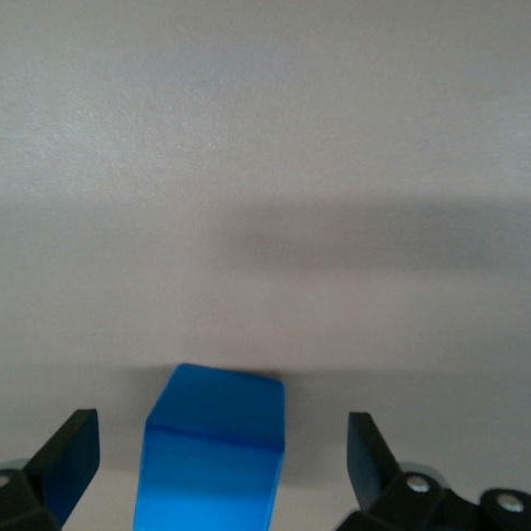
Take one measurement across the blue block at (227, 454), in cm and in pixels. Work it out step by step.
Real size ≈ 4.7 cm
Edge pixels: (143, 445), (281, 461)
Size in pixels = √((281 − 143)² + (461 − 445)²) = 139 px
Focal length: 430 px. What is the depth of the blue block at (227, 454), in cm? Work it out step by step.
Depth = focal length × real size ÷ size in pixels = 430 × 4.7 ÷ 139 = 14.5 cm
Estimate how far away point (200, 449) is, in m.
0.144
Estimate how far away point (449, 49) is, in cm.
16.1
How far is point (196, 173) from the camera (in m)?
0.175
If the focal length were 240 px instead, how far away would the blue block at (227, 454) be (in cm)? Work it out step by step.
Depth = focal length × real size ÷ size in pixels = 240 × 4.7 ÷ 139 = 8.1 cm
